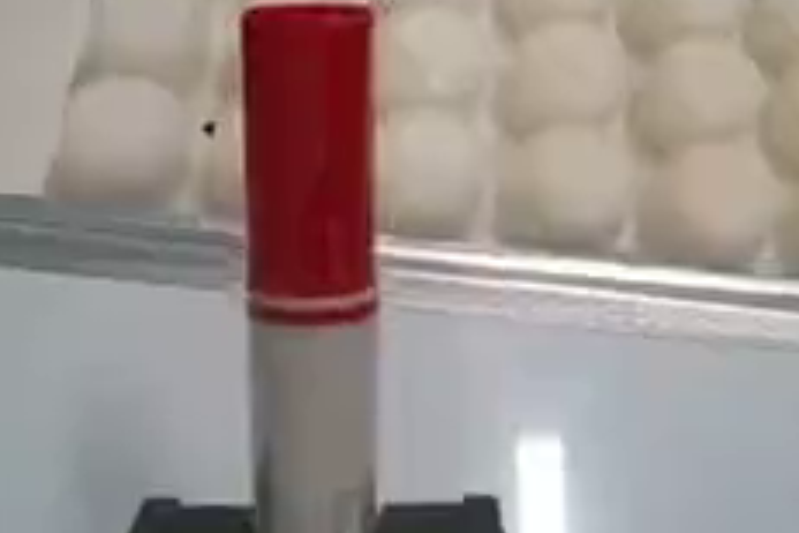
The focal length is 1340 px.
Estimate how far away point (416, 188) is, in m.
0.28
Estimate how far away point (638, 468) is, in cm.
25.2
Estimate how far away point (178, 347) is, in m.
0.26
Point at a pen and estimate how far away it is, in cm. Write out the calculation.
Position in the image: (302, 344)
Endpoints: (255, 485), (376, 483)
Size in the image = √((376 - 255)² + (485 - 483)²) = 121 px
Real size ≈ 1.2 cm
Distance from the camera = focal length · real size / size in the image = 1340 · 1.2 / 121 = 13.3 cm
